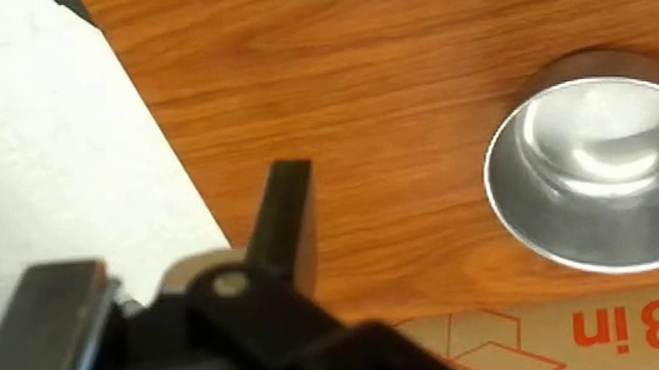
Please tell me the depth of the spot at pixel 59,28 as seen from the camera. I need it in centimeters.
159.8 centimeters

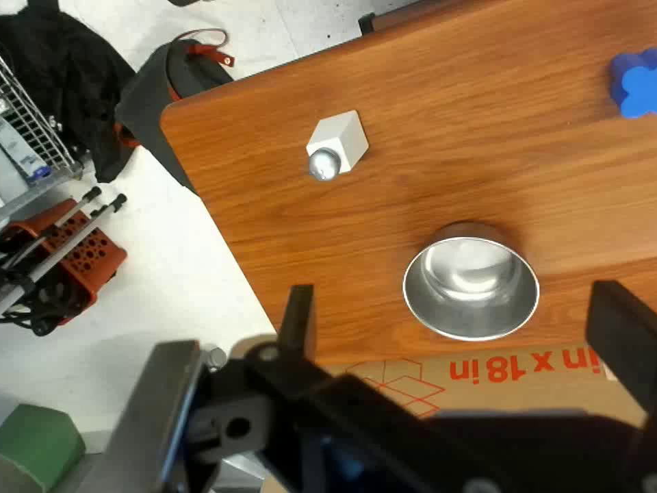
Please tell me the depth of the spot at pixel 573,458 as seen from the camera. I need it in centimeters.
8.2 centimeters

